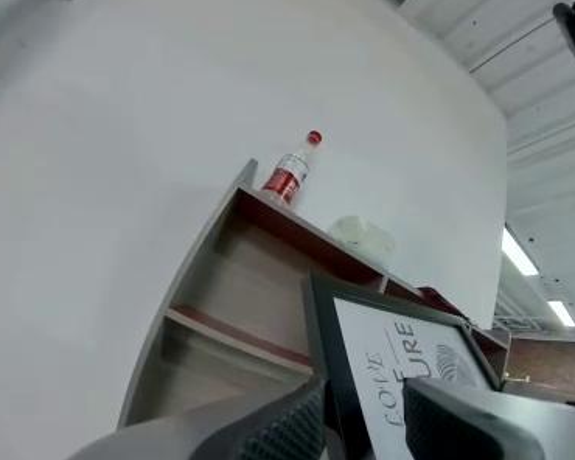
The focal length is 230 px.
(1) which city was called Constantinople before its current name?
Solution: Istanbul was formerly called Constantinople.
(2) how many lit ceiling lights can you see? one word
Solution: Two
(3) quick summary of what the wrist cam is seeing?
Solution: A tilted view of a shelf unit against a white wall, with a bottle and a few other items on top and a black-framed sign at the gripper.
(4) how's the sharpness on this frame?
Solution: It's a bit soft and low-res, but the main objects are still recognizable.
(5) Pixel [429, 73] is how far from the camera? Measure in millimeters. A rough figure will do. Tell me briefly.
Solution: Depth: 896 millimetres.
